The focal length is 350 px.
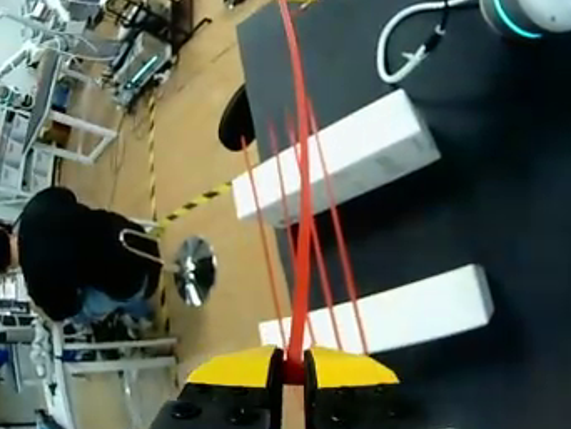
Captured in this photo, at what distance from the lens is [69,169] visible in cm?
367.7

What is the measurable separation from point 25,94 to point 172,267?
4345 millimetres

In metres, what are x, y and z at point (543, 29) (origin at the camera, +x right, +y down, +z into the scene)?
(0.288, -0.204, 0.276)

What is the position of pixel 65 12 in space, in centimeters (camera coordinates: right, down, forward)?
(-186.8, -165.3, 218.2)

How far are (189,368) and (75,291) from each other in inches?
34.18

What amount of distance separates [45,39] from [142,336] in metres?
2.514

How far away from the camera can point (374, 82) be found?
529mm

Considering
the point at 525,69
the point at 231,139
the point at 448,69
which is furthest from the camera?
the point at 231,139

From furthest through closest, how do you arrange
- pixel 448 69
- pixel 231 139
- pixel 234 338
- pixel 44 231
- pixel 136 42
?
pixel 136 42 → pixel 234 338 → pixel 44 231 → pixel 231 139 → pixel 448 69

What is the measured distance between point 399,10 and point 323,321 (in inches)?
20.30

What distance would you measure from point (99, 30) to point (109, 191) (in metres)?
2.981

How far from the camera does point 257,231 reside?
166.8cm

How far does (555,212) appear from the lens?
34.6cm

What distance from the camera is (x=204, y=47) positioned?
227.0 cm

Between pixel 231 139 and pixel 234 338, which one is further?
pixel 234 338

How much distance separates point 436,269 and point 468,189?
0.114m

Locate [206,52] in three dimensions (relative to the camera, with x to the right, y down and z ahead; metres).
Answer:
(-0.562, -1.120, 2.238)

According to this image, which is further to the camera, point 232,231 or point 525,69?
point 232,231

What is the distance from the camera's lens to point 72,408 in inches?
49.78

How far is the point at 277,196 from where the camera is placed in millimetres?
469

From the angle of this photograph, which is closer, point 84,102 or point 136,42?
point 136,42

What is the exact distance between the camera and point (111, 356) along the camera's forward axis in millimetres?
2133

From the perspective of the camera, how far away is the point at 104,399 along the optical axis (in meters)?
2.535
